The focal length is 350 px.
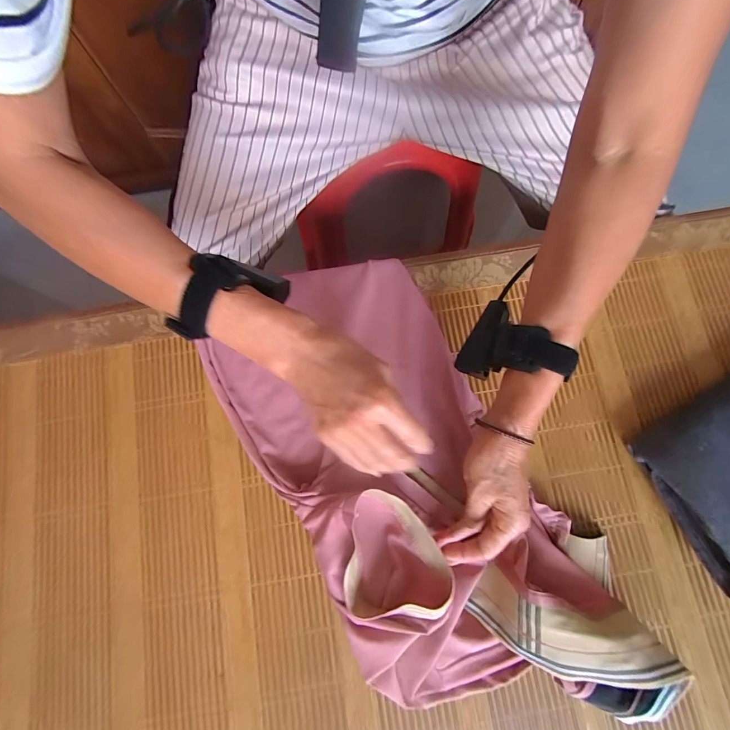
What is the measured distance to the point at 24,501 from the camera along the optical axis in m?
0.378

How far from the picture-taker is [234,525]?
36.0 centimetres

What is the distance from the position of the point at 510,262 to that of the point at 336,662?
457 millimetres

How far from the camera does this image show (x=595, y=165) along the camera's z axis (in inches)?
9.03

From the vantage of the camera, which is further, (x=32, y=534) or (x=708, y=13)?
(x=32, y=534)

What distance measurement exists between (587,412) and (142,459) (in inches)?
18.98

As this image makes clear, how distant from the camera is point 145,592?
0.351 meters

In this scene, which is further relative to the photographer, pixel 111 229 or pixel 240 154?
pixel 240 154

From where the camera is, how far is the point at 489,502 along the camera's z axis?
273 mm

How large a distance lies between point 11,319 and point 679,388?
1.826 meters

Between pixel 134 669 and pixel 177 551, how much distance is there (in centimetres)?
11.1

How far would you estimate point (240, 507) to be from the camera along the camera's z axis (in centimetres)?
36.4

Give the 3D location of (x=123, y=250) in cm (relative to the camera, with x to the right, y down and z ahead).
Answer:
(-16.2, -7.6, 24.6)

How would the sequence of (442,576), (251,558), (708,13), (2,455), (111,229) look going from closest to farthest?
(708,13) → (111,229) → (442,576) → (251,558) → (2,455)

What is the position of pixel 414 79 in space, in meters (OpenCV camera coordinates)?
(0.057, -0.319, 0.404)

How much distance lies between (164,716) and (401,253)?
46.81 inches

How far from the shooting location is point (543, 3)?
14.10 inches

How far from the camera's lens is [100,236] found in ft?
0.792

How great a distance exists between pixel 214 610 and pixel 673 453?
45.9cm

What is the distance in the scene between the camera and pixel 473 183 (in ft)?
2.050

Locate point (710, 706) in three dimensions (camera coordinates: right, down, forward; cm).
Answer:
(32.2, 31.8, 30.2)

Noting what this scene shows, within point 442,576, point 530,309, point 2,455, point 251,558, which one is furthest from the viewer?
point 2,455

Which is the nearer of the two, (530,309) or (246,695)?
(530,309)
